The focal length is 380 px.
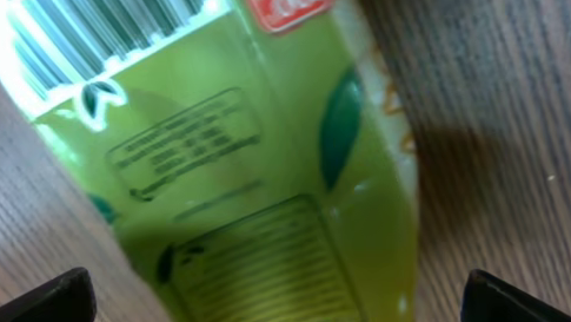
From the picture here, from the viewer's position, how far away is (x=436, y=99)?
10.1cm

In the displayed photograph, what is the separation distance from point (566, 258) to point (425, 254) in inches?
1.52

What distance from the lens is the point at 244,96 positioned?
0.207 ft

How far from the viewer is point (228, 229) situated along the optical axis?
0.072 m

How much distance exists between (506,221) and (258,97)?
0.087 meters

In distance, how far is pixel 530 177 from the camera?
105mm

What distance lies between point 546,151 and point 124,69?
0.340 feet

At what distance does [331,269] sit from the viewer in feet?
0.238

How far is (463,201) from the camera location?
11.1 centimetres

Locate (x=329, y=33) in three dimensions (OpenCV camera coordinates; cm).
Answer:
(0.7, -2.0, 6.0)

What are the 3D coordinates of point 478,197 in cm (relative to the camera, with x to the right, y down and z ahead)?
(5.5, 1.0, 10.9)

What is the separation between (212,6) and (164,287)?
0.178ft

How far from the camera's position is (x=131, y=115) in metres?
0.064

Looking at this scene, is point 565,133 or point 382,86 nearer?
point 382,86

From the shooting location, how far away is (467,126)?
0.102m

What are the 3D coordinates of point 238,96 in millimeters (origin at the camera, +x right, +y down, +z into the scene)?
(-8, -11, 63)

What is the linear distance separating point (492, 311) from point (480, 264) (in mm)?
37

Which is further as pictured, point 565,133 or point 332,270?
point 565,133

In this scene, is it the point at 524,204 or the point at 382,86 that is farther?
the point at 524,204

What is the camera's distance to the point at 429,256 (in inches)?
4.72
